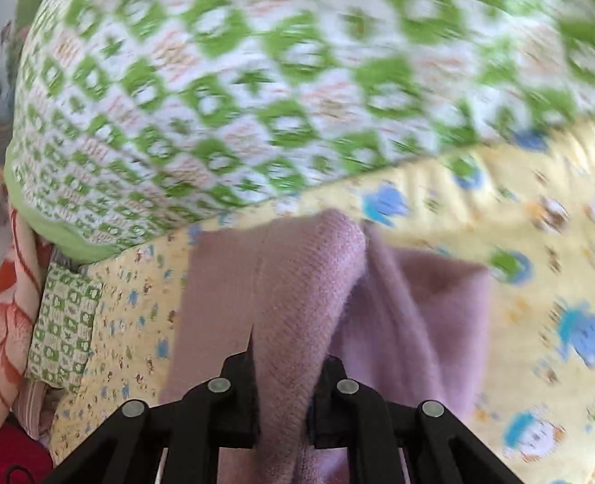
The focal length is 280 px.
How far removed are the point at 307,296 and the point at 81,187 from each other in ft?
1.285

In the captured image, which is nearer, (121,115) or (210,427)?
(210,427)

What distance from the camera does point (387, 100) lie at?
15.8 centimetres

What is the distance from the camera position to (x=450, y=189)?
17.1 centimetres

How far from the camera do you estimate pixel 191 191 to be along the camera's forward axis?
295mm

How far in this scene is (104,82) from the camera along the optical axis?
0.170 meters

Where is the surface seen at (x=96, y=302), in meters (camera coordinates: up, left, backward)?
(-0.143, 0.494, -0.553)

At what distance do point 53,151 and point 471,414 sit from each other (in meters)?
0.471

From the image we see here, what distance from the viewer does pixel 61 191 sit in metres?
0.320

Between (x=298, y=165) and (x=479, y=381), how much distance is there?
20.9 cm

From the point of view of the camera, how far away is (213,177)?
0.268m

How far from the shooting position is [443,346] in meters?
0.118

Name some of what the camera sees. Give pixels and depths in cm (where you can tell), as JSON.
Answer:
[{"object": "green-and-white patterned quilt", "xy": [238, 86], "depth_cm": 17.2}, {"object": "sheet", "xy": [558, 241]}, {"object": "garment", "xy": [306, 287], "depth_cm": 9.9}]

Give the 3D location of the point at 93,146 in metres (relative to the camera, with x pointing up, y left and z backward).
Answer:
(0.108, 0.216, -0.233)

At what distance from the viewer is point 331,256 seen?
0.345 ft

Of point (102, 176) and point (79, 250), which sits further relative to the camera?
point (79, 250)

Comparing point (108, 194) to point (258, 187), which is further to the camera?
point (108, 194)

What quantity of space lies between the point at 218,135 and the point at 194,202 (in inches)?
4.76
